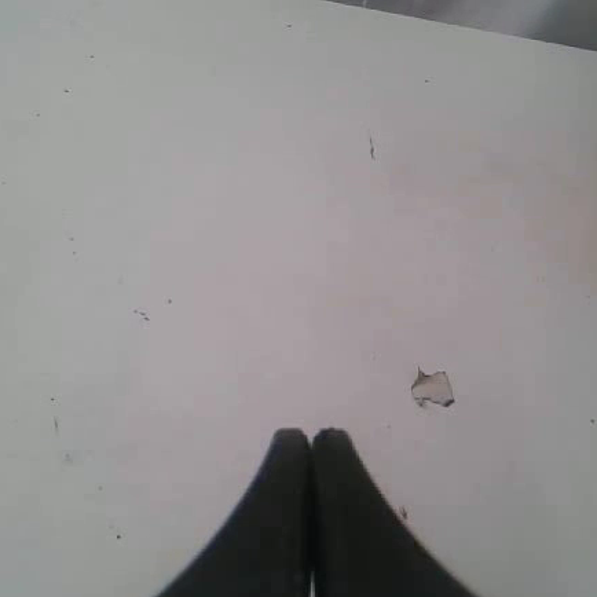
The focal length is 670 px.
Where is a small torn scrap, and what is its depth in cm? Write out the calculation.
Location: (431, 387)
Endpoints: (411, 387), (450, 387)
Apparent size = 450 - 411 = 39 px
Actual size ≈ 1.9 cm
Depth = focal length * actual size / apparent size = 670 * 1.9 / 39 = 32.6 cm
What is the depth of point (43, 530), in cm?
24.0
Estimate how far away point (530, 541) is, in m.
0.269
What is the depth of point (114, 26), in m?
0.543
